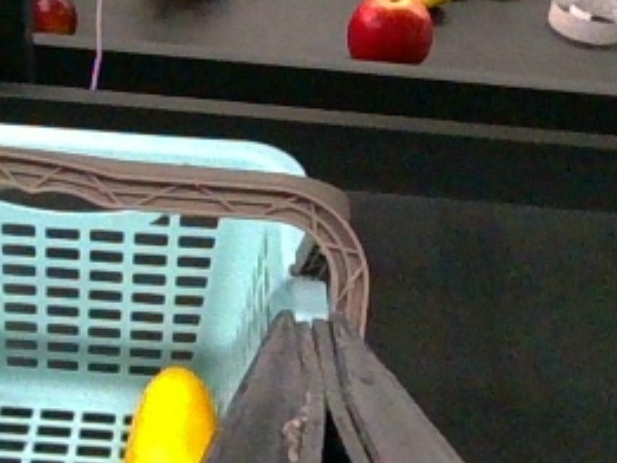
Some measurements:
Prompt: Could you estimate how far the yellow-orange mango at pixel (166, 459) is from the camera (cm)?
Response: Estimated at 53.9 cm.

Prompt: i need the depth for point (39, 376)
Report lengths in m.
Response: Around 0.639 m.

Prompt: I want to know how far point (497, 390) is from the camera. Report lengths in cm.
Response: Maybe 70.9 cm.

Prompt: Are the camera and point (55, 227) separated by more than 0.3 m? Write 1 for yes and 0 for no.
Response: 1

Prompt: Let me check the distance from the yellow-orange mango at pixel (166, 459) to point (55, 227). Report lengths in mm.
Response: Roughly 157 mm.

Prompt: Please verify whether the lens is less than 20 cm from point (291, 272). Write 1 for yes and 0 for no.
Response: 0

